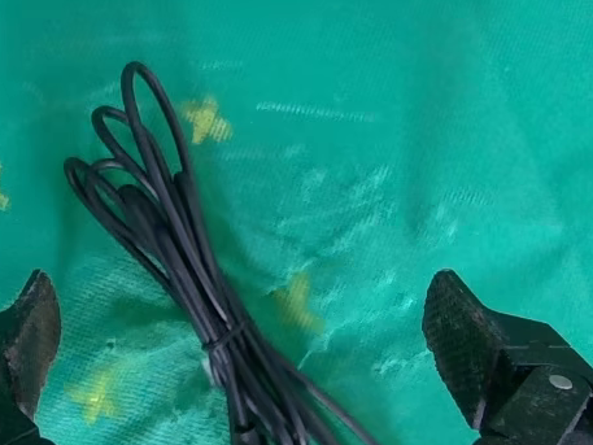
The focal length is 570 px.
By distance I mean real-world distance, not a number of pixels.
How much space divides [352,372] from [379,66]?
0.096 metres

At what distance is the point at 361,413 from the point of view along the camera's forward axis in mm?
170

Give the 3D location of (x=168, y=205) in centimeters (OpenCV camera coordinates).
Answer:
(-3.6, -0.5, 15.7)

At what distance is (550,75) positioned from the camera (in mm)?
204

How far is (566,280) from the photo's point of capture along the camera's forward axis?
0.194m

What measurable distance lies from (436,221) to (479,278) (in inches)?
0.87

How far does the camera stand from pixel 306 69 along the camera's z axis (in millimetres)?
183

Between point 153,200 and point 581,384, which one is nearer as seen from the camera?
point 581,384

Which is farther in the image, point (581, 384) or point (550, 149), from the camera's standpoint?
point (550, 149)

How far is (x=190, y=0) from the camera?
17.5 cm

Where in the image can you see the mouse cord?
[208, 312]

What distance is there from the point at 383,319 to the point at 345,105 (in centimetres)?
6.7

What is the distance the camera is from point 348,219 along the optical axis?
0.587ft

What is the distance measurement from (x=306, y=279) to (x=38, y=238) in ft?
0.264

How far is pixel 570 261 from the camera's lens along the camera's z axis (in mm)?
195

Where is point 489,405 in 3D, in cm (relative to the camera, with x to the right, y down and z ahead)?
(3.9, 3.8, 12.1)

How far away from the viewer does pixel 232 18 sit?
0.178m

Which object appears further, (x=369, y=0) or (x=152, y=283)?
(x=369, y=0)
